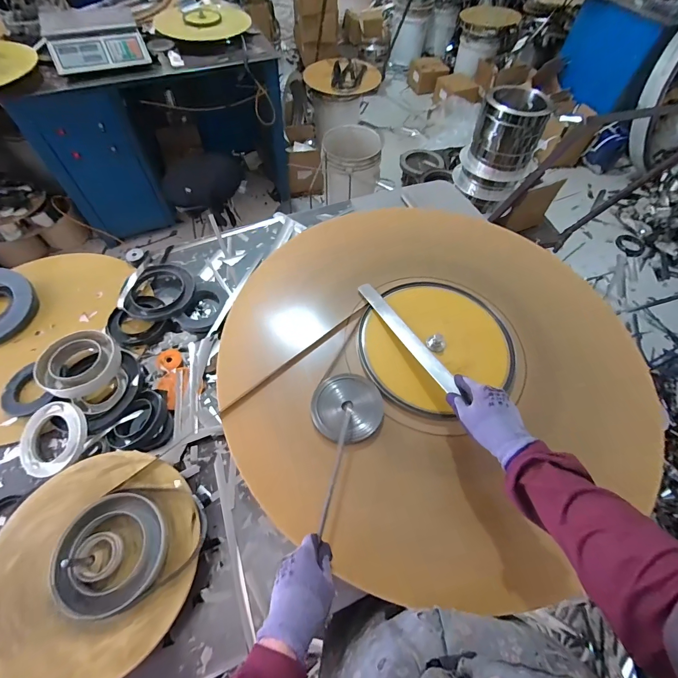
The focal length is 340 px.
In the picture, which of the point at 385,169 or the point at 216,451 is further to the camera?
the point at 385,169

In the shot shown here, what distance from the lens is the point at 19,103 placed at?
1.314m

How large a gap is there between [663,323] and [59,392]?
2.544m

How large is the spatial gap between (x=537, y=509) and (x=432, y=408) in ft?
0.736

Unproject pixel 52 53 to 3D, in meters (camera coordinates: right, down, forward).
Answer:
(-1.078, -1.074, 1.280)

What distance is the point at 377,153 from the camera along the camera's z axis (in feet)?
5.784

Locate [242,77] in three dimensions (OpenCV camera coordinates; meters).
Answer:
(-0.433, -1.174, 1.524)

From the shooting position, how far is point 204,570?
0.522 m

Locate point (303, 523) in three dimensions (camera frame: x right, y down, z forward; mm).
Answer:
(-53, 273, 504)

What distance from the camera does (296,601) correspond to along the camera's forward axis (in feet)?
1.196

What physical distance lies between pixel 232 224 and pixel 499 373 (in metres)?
1.339

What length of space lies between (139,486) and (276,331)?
1.191 feet

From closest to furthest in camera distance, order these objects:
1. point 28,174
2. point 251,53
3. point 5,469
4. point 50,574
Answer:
1. point 50,574
2. point 5,469
3. point 251,53
4. point 28,174

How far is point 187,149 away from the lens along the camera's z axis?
2087mm

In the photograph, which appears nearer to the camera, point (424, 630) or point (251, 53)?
point (424, 630)

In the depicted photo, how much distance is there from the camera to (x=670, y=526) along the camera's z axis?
1236 mm

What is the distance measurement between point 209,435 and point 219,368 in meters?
0.124

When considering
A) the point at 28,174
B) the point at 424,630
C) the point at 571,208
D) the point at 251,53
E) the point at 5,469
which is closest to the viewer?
the point at 424,630

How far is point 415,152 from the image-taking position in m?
2.081

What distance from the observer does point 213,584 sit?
521 millimetres

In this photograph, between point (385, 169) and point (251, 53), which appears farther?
point (385, 169)

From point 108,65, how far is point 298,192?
3.370 ft

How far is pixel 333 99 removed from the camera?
2.127 m
